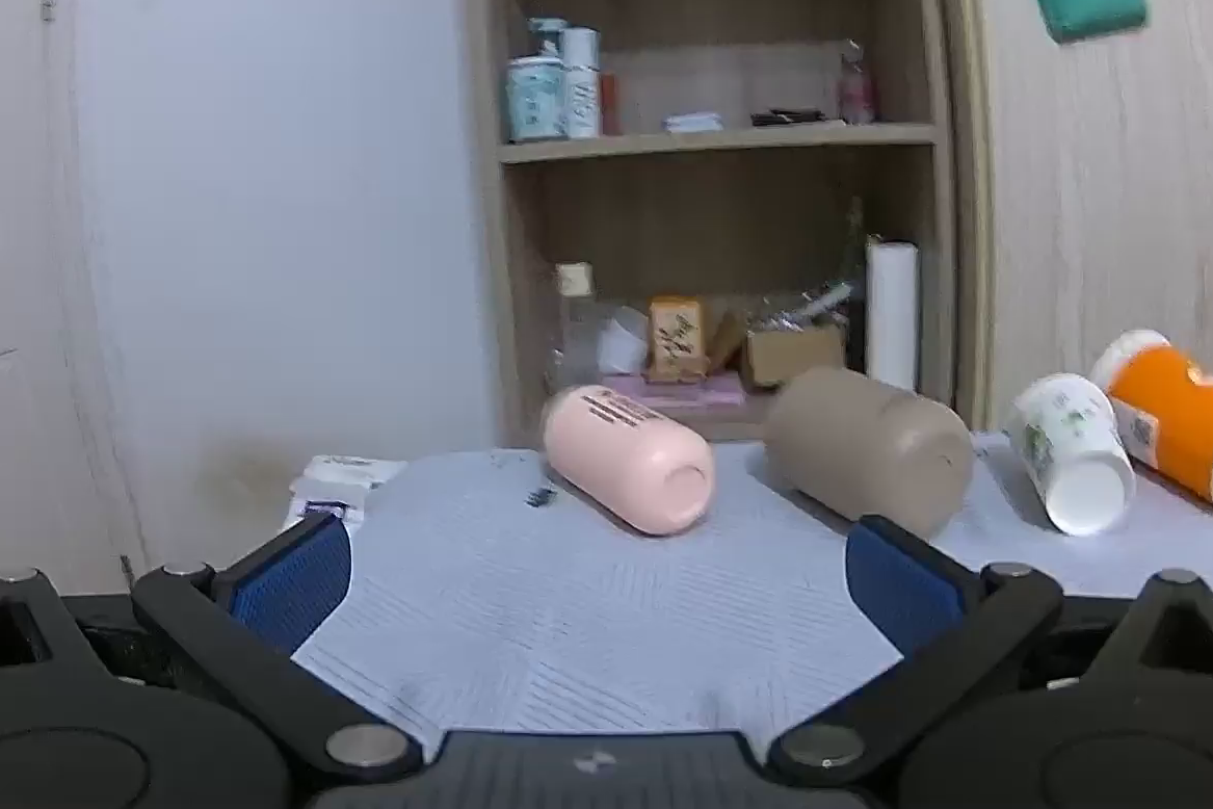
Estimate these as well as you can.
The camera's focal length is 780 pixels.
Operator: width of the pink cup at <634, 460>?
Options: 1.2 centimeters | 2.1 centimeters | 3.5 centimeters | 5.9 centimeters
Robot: 5.9 centimeters
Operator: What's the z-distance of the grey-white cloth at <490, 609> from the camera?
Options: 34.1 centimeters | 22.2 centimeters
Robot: 34.1 centimeters
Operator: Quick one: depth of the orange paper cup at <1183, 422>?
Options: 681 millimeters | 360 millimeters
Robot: 360 millimeters
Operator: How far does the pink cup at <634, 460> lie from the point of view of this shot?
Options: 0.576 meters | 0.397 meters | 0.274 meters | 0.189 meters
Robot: 0.397 meters
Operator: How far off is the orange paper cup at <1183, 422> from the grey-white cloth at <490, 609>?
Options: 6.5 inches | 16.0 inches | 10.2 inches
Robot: 16.0 inches
